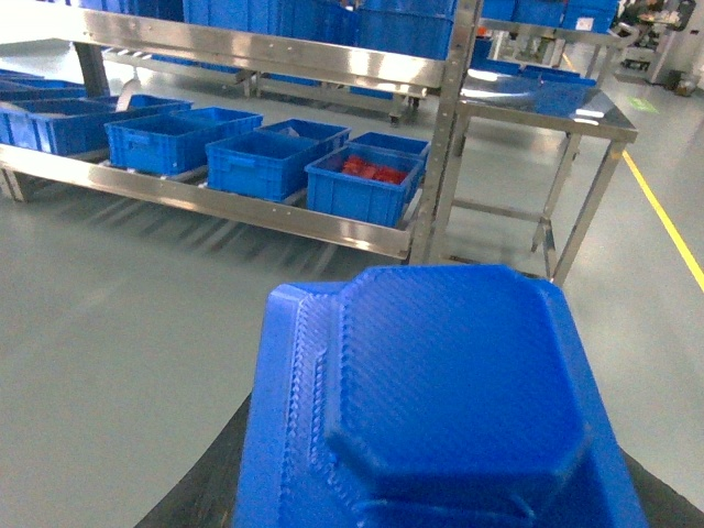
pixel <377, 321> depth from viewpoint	7 cm
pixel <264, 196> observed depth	166 cm
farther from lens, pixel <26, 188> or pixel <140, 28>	Pixel <26, 188>
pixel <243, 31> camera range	135 cm
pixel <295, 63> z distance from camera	130 cm
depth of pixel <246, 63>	134 cm
